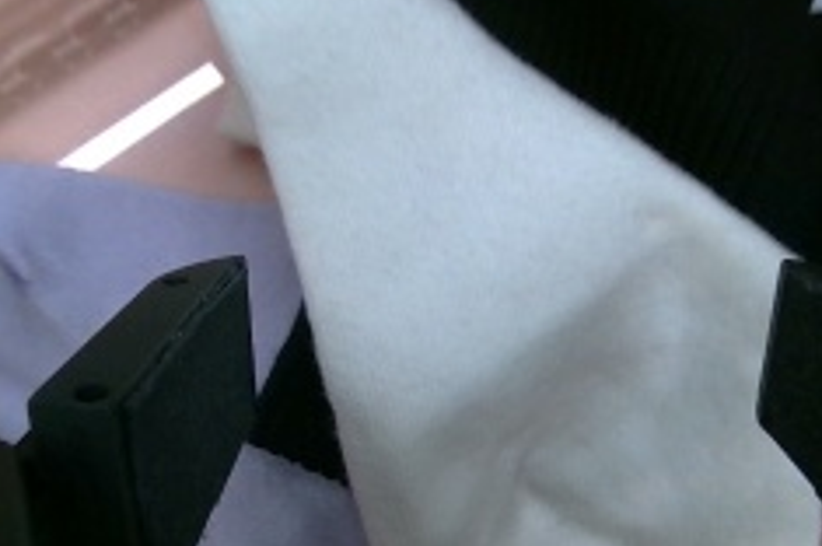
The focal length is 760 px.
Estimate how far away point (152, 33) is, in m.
0.140
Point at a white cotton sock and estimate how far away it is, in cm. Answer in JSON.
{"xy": [536, 281], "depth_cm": 11.2}
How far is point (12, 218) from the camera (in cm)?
13.0
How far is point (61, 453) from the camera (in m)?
0.068
